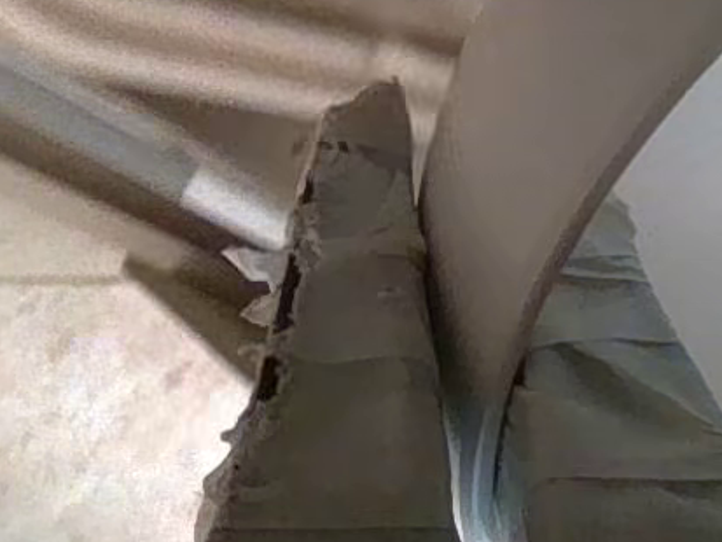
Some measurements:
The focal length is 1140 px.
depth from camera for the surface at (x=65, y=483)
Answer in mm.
695 mm
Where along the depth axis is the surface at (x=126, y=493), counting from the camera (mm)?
717 mm
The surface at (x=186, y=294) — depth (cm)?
54.8 cm
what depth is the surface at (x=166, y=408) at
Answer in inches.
28.1 in
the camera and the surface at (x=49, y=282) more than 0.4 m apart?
yes
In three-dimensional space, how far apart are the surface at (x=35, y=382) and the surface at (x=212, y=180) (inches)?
12.9 in
